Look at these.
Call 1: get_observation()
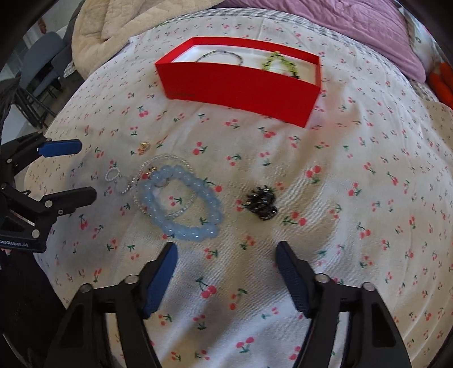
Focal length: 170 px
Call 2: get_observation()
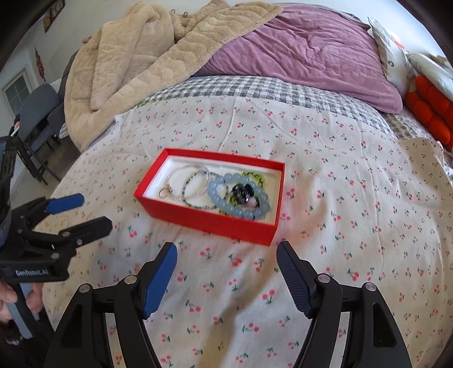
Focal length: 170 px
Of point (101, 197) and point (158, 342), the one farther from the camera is point (101, 197).
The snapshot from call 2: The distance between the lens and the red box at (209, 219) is 18.7 cm.
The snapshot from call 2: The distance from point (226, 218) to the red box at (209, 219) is 2.2 cm.
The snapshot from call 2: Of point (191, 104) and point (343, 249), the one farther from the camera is point (191, 104).
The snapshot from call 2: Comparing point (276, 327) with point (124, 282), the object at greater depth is point (276, 327).
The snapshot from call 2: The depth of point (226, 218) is 17.5 cm.
